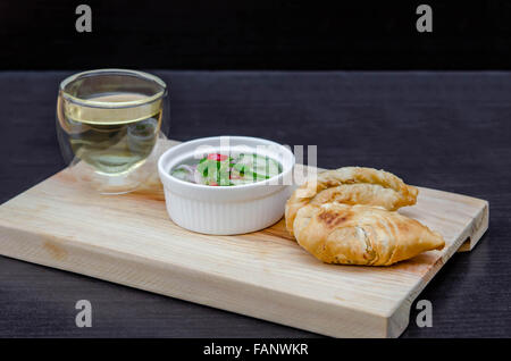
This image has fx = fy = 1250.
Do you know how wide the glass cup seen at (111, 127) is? To fit around the glass cup seen at (111, 127), the fingers should spread 0.08 m.
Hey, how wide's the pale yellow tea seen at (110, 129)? To fit around the pale yellow tea seen at (110, 129), the fingers should spread 0.07 m.
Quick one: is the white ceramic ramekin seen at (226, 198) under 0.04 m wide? No.
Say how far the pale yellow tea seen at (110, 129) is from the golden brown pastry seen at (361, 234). The actual distance between the pale yellow tea seen at (110, 129) and the golden brown pastry seen at (361, 234) is close to 0.21 m.
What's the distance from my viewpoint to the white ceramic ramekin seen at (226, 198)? In this image, the depth of the white ceramic ramekin seen at (226, 198) is roughly 0.87 m.
